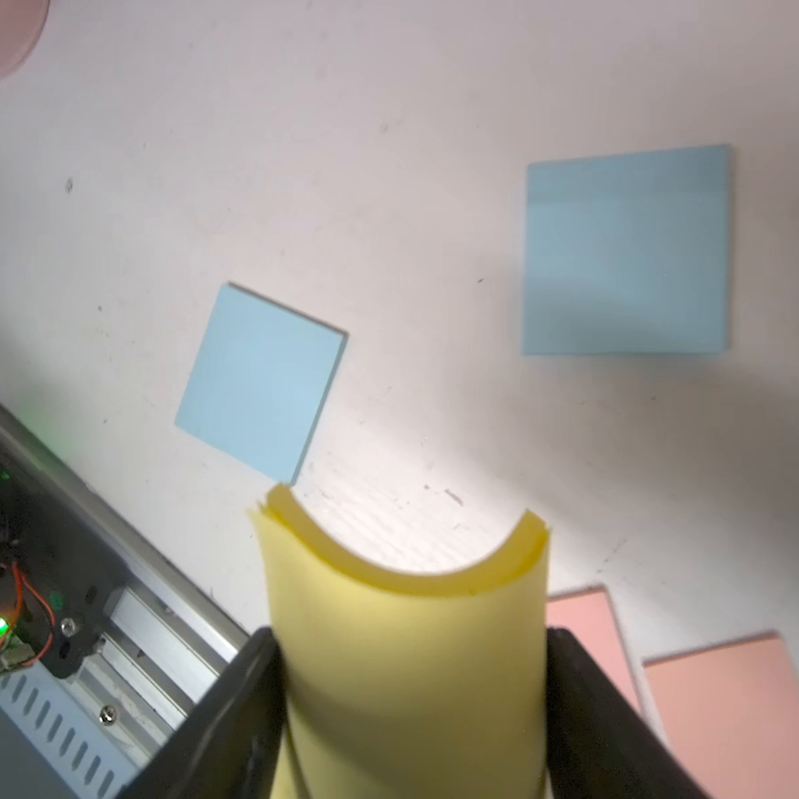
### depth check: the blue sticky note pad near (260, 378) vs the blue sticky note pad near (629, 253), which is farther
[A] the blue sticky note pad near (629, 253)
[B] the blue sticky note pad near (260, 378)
B

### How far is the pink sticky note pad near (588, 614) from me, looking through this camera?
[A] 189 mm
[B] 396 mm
A

